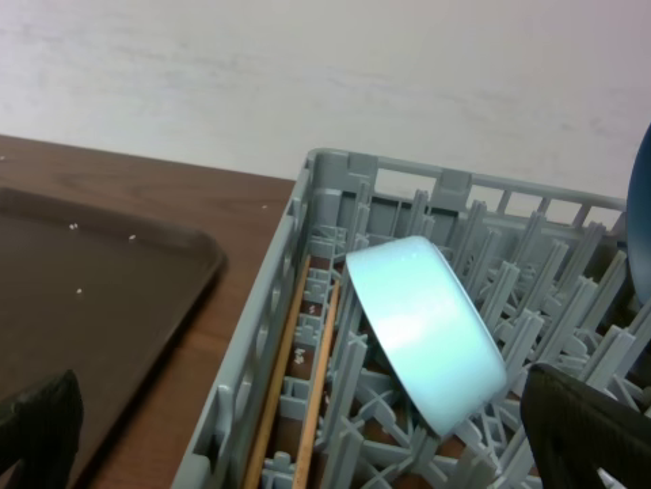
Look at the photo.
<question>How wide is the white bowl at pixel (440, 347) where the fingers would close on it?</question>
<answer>Approx. 51 millimeters</answer>
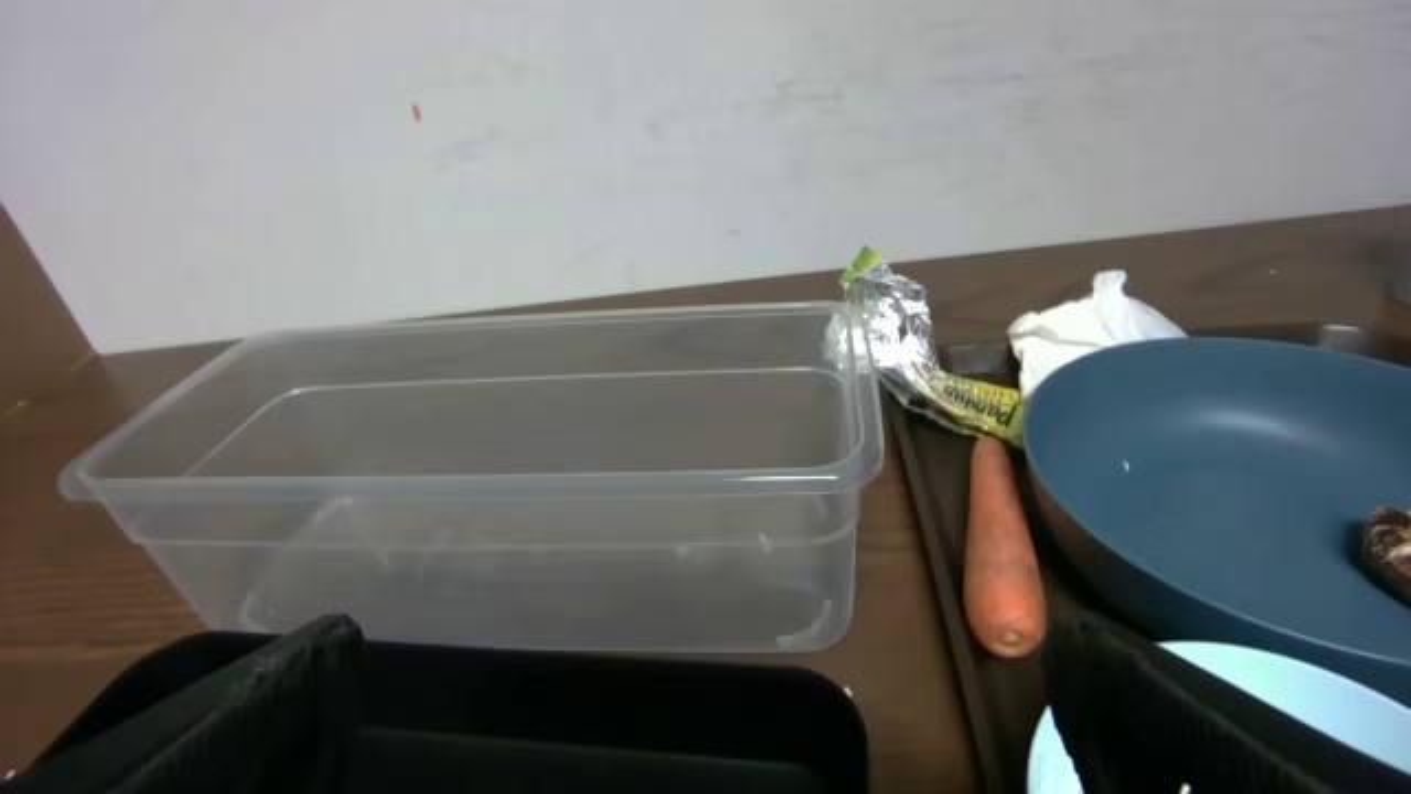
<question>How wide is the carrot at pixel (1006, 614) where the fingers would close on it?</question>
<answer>Approx. 26 millimeters</answer>
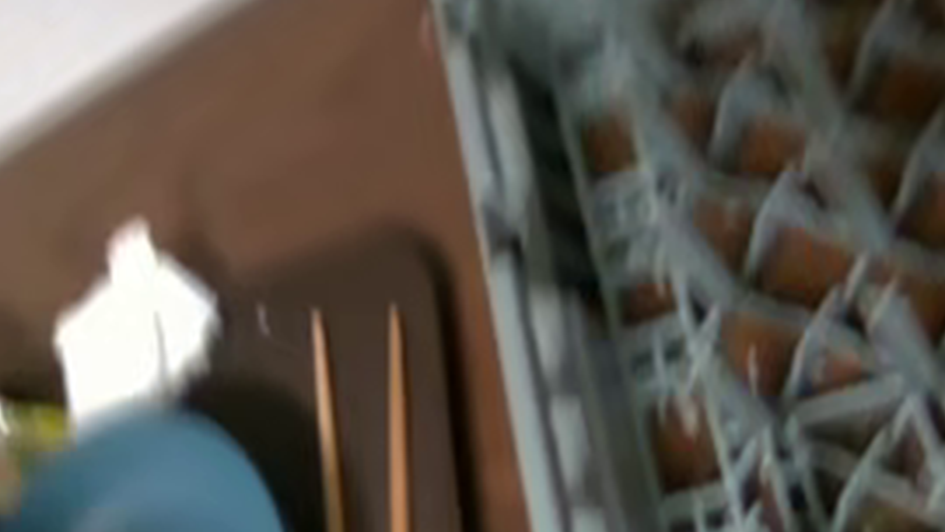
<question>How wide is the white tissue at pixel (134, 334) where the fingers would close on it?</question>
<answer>Approx. 67 millimeters</answer>
